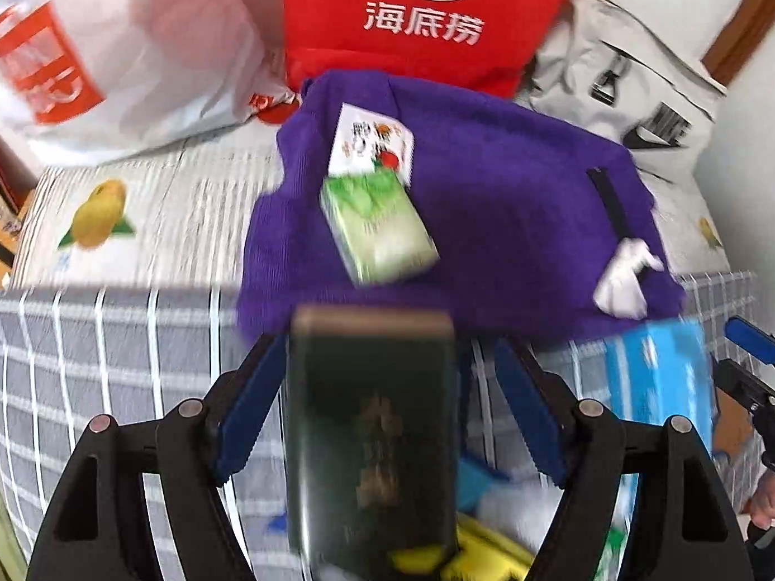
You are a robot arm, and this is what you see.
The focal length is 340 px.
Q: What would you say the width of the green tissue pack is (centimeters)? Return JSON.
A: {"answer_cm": 5.6}
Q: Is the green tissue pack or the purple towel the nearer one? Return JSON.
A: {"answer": "green tissue pack"}
